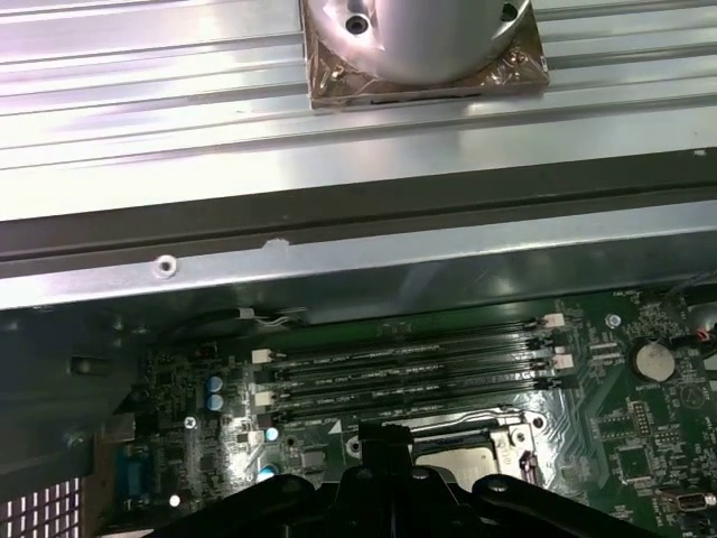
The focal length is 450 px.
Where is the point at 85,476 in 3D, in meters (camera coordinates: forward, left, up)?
(0.190, 0.118, -0.087)

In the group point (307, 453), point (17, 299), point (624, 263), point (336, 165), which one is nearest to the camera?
point (17, 299)

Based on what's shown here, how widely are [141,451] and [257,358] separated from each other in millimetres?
77

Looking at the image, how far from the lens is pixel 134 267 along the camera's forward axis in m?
0.092

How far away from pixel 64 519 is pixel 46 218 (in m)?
0.145

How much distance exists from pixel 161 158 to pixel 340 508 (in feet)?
0.856

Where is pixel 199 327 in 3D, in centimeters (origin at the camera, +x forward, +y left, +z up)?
(21.1, 7.5, -2.5)

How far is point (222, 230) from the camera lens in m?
0.093

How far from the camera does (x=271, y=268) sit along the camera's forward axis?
92 mm

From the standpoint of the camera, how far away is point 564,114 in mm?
298

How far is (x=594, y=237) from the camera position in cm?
9.5

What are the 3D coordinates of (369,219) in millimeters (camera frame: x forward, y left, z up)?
(94, -3, 12)

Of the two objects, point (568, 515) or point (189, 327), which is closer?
point (568, 515)

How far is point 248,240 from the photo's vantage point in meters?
0.094

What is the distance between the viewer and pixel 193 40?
1.026 feet

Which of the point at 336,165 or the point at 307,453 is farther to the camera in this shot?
the point at 336,165

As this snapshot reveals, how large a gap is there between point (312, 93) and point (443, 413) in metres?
0.214

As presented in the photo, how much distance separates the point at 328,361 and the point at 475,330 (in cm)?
8.0

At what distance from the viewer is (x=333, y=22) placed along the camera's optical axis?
0.912ft

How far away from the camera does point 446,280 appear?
0.589 ft

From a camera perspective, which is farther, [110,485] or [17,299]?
[110,485]

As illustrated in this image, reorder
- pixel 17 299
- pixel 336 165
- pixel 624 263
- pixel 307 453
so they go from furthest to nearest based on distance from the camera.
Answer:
pixel 336 165 → pixel 307 453 → pixel 624 263 → pixel 17 299

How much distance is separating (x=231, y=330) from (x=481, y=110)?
216 millimetres
